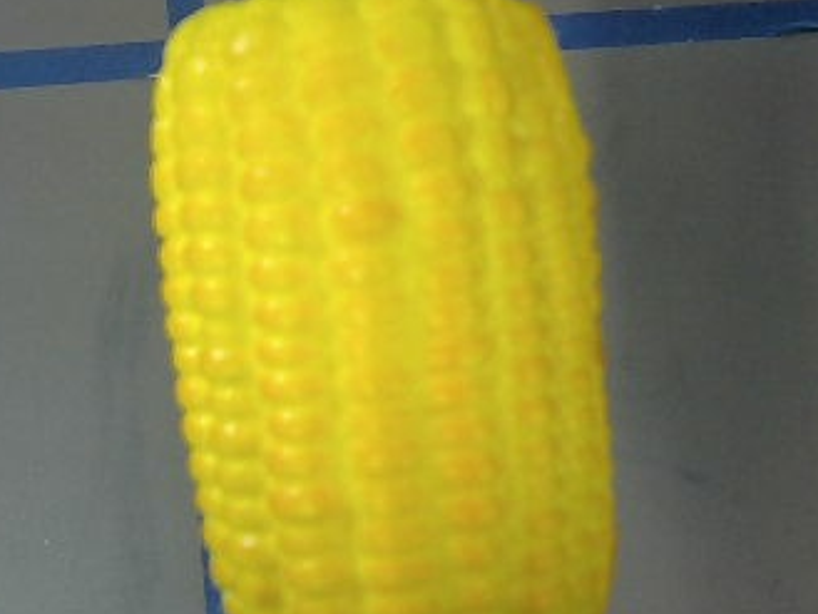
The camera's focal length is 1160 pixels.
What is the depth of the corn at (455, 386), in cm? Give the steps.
Real size ≈ 4.7 cm
Opposite edges: (182, 407), (604, 375)
Size in the image = sqrt((604 - 182)^2 + (407 - 375)^2) = 423 px
Distance from the camera = focal length * real size / size in the image = 1160 * 4.7 / 423 = 12.9 cm
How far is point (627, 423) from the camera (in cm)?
31.1
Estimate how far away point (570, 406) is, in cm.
12.4
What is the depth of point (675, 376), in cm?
31.2
